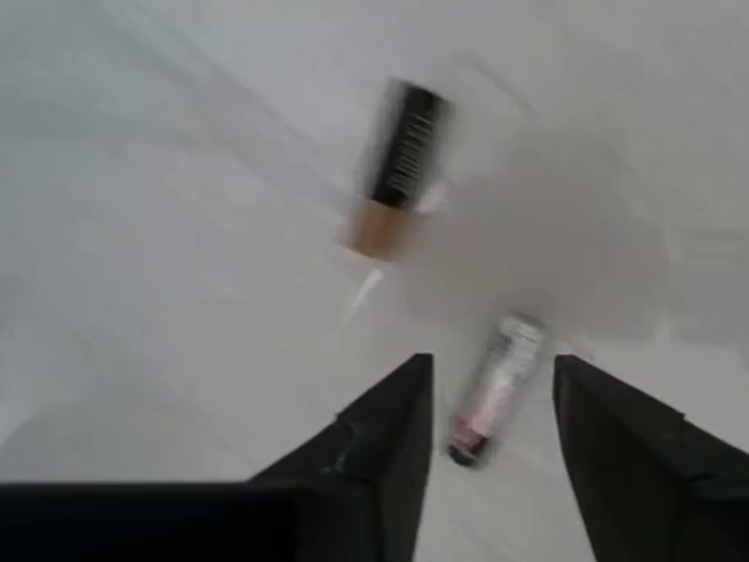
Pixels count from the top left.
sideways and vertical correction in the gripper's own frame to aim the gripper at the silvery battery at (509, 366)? Move 8 millimeters to the right and 22 millimeters down.
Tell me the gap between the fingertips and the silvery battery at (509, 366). About 47 millimeters straight-line.
